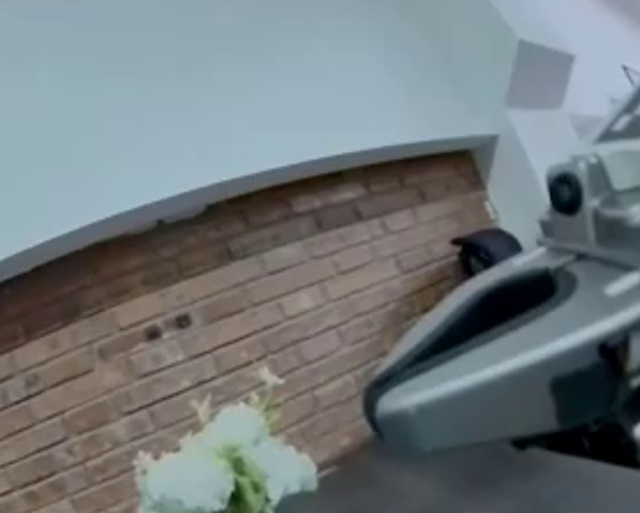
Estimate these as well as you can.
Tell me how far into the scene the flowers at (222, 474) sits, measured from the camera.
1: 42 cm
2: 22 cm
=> 2
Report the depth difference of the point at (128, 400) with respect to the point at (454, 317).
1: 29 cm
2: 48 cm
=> 2
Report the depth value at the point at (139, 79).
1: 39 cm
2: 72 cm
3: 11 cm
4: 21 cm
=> 2
